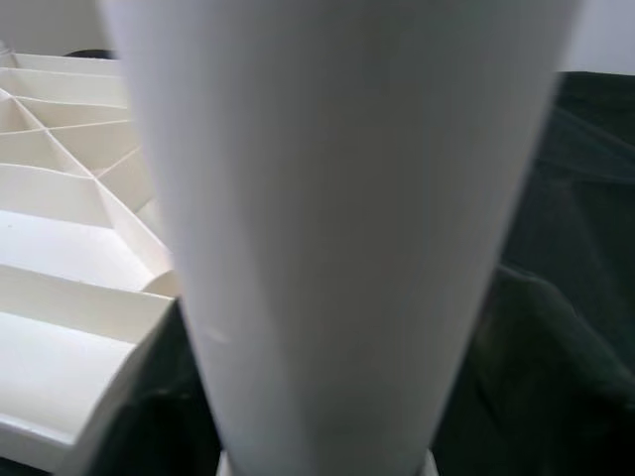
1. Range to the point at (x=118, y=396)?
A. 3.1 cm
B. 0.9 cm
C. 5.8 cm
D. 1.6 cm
C. 5.8 cm
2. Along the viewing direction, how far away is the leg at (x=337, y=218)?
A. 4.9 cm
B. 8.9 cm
A. 4.9 cm
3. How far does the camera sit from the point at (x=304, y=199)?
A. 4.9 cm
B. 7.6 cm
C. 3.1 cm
A. 4.9 cm
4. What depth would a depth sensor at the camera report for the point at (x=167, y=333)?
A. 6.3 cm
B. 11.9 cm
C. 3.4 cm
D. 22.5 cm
A. 6.3 cm
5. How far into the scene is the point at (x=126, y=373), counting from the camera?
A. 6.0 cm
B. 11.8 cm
A. 6.0 cm
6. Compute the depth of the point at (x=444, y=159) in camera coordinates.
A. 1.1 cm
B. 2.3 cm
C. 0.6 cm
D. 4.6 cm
D. 4.6 cm
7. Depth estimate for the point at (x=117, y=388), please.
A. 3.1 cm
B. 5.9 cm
B. 5.9 cm
